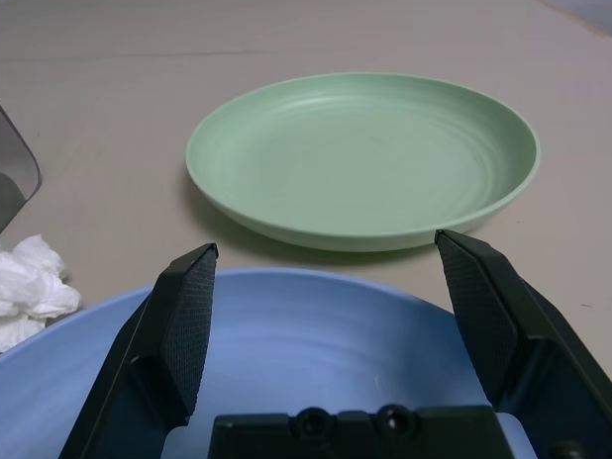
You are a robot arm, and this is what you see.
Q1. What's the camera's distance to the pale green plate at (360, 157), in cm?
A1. 24.5

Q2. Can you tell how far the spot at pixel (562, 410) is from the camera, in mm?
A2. 73

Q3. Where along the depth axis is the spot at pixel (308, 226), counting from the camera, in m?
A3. 0.201

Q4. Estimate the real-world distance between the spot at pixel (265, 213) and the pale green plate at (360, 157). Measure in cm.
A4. 7.6

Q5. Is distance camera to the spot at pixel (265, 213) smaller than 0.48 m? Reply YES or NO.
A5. YES

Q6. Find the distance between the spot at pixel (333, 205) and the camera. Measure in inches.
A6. 8.4

